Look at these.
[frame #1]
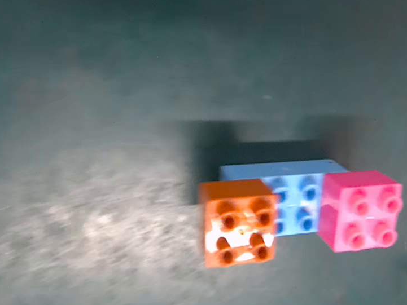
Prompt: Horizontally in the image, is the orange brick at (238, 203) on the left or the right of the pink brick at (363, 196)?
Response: left

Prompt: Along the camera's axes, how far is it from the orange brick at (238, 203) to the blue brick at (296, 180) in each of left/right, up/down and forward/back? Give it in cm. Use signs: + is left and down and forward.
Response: (-3.0, -0.8, +2.1)

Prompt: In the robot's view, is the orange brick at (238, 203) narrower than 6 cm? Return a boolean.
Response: true

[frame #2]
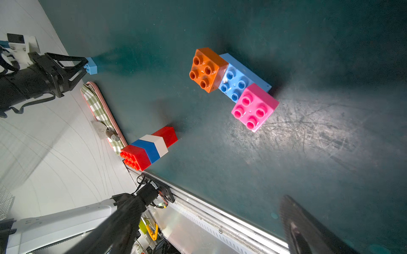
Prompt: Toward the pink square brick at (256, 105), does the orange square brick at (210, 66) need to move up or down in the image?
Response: down

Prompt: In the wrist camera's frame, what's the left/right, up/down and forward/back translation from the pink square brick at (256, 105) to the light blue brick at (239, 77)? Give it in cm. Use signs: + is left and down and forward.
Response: (+1.1, -3.1, +2.0)

